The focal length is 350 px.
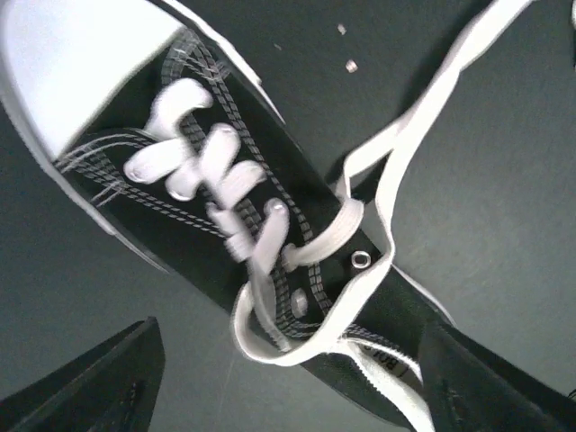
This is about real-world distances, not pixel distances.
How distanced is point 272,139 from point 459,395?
0.331 ft

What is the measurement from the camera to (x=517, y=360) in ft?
0.655

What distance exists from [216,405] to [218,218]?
0.121 metres

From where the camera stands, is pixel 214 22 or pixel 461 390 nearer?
pixel 461 390

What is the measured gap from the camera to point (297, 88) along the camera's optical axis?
0.169 m

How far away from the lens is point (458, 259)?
18.8cm

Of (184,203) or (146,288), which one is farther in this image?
(146,288)

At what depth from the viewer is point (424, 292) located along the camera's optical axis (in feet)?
0.615

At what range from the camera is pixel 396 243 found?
184 millimetres

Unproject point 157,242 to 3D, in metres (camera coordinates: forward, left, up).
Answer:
(0.146, 0.055, -0.010)

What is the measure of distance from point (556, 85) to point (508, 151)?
0.128 feet

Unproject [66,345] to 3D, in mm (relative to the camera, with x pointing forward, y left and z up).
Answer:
(183, 116, -66)

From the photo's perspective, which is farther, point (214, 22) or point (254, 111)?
point (214, 22)

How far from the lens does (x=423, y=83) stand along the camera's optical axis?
172 millimetres

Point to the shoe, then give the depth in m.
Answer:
(226, 180), 0.127 m

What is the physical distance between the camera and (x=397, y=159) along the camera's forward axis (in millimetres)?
174

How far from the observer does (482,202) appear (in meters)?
0.183
